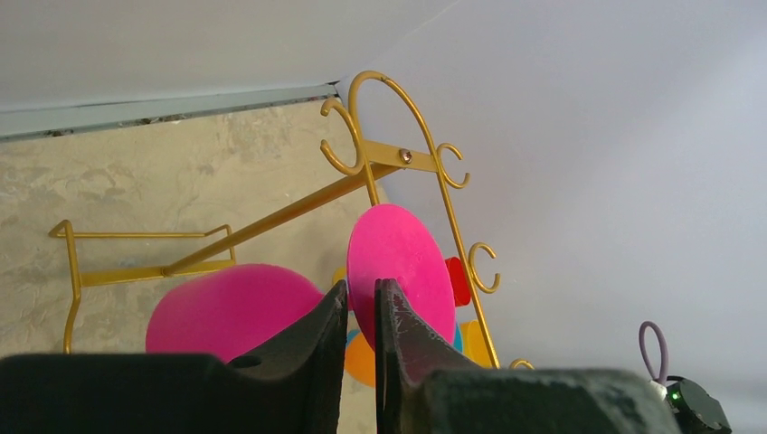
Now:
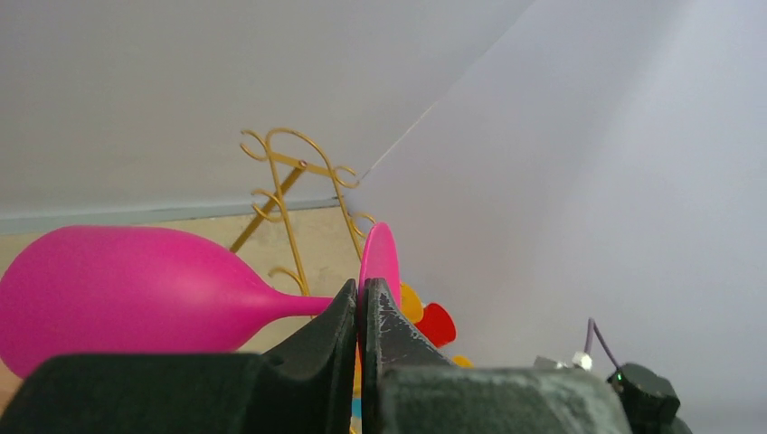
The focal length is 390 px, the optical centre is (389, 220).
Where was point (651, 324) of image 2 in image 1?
[658, 296]
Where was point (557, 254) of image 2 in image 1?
[587, 209]
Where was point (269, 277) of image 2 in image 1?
[256, 212]
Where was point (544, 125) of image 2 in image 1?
[630, 51]
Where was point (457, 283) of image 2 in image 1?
[462, 214]
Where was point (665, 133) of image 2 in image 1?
out of view
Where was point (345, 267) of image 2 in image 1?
hidden
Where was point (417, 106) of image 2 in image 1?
out of view
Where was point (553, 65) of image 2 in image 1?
out of view
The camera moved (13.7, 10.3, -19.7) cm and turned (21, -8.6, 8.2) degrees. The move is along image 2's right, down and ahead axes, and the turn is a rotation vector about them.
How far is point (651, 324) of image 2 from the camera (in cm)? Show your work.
Match in image 1: (658, 296)
Lens distortion: small
Corrected for the turn = (658, 296) rotated by (-21, 8.6, -8.2) degrees = (830, 428)
Shift in x = 830 - 651 = 179 px
Pixels from centre = 830 - 389 = 441 px
Depth = (focal length * move right - pixels from centre * move ahead) / shift = (390 * 13.7 - 441 * (-19.7)) / 179 = (5343 - (-8687.7)) / 179 = 14030.7 / 179 = 78.4 cm
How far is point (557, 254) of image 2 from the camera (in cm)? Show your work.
Match in image 1: (587, 209)
Lens distortion: small
Corrected for the turn = (587, 209) rotated by (-21, 8.6, -8.2) degrees = (686, 325)
Shift in x = 686 - 557 = 129 px
Pixels from centre = 686 - 389 = 297 px
Depth = (focal length * move right - pixels from centre * move ahead) / shift = (390 * 13.7 - 297 * (-19.7)) / 129 = (5343 - (-5850.9)) / 129 = 11193.9 / 129 = 86.8 cm
